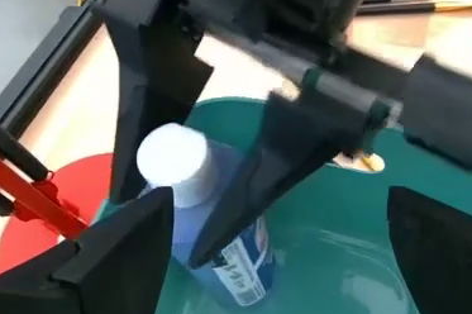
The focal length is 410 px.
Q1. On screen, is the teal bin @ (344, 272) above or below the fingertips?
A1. below

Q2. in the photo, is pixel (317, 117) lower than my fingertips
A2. no

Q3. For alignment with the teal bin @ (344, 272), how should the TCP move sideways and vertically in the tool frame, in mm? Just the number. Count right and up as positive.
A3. [57, -127]

